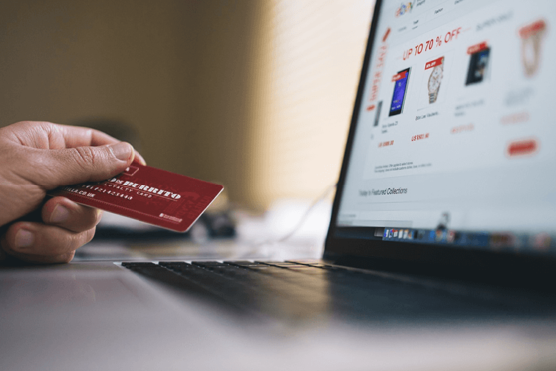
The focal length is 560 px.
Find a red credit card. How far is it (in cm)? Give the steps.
Position in the image: (148, 195)
Endpoints: (51, 191), (214, 199)
Apparent size = sqrt((214 - 51)^2 + (199 - 191)^2) = 163 px
Actual size ≈ 8.5 cm
Distance = focal length * actual size / apparent size = 560 * 8.5 / 163 = 29.2 cm
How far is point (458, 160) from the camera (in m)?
0.230
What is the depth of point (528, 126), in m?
0.203
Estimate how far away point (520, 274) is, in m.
0.197
